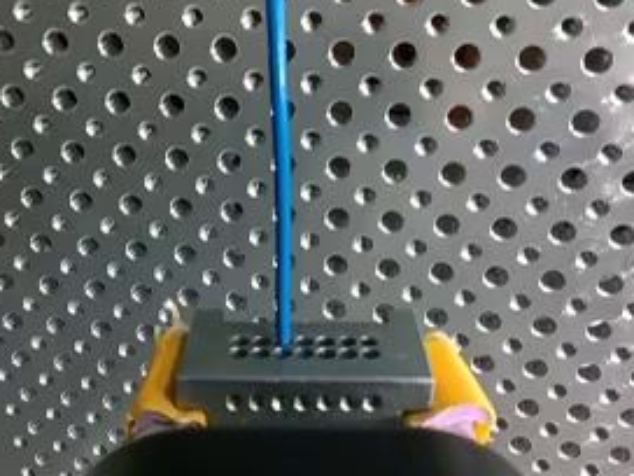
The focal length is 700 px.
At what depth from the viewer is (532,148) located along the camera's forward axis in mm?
242

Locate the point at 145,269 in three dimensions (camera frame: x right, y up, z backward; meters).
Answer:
(-0.070, -0.013, -0.283)

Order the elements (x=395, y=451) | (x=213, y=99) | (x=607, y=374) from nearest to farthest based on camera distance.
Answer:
1. (x=395, y=451)
2. (x=213, y=99)
3. (x=607, y=374)

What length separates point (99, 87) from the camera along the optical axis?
0.820 ft

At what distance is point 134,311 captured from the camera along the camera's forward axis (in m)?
0.293

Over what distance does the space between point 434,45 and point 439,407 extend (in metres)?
0.149

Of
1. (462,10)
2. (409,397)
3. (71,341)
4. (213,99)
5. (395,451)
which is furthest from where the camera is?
(71,341)

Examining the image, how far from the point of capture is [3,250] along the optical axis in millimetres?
287

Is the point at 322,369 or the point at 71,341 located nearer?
the point at 322,369

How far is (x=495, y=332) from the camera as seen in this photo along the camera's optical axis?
0.277 m

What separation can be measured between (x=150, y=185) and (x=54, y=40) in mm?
60

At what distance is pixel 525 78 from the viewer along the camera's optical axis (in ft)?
0.761

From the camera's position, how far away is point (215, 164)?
0.847 ft

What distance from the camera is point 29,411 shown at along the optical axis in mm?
327

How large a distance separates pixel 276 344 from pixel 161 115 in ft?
0.511

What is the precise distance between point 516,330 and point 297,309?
86mm

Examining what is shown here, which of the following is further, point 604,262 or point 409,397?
point 604,262

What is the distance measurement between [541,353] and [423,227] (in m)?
0.072

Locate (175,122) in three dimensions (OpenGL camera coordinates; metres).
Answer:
(-0.051, 0.042, -0.253)

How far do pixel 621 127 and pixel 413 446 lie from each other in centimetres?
18.9

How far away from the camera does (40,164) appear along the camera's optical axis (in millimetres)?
267

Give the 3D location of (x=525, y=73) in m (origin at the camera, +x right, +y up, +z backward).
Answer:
(0.067, 0.053, -0.231)

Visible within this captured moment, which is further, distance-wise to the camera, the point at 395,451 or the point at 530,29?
the point at 530,29
